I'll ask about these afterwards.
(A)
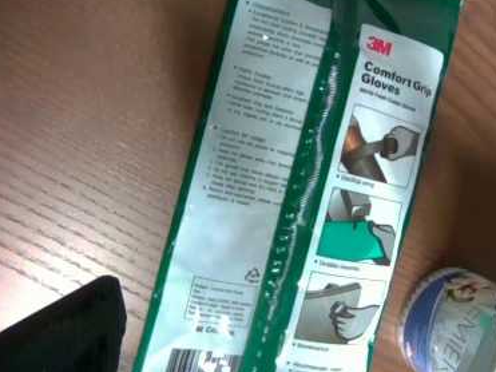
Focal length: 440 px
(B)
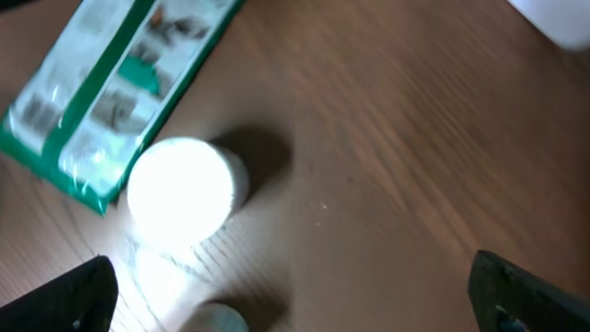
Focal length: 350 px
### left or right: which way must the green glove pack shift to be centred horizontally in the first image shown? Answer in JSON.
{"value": "left"}

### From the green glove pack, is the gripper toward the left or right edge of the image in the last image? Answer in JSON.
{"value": "right"}

